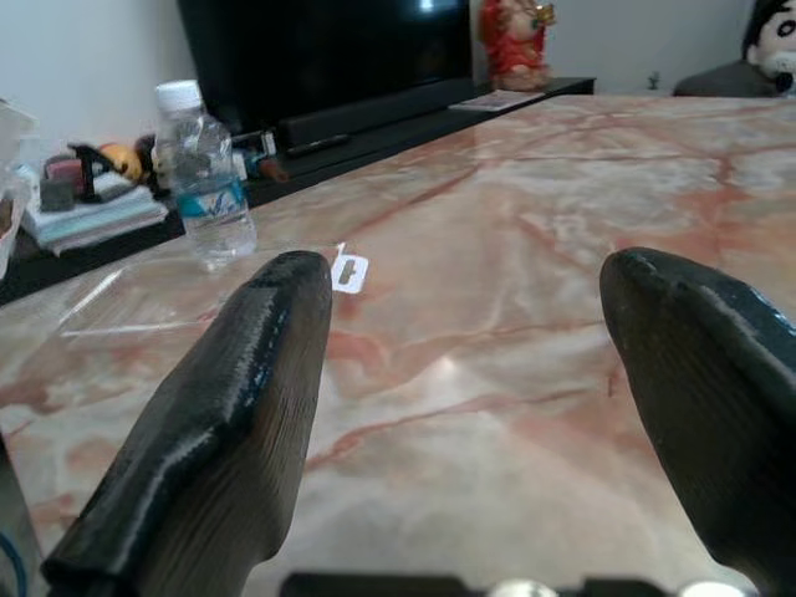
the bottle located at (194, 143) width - 5 centimeters.
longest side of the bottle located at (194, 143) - 13 centimeters.
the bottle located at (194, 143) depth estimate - 36 centimeters.
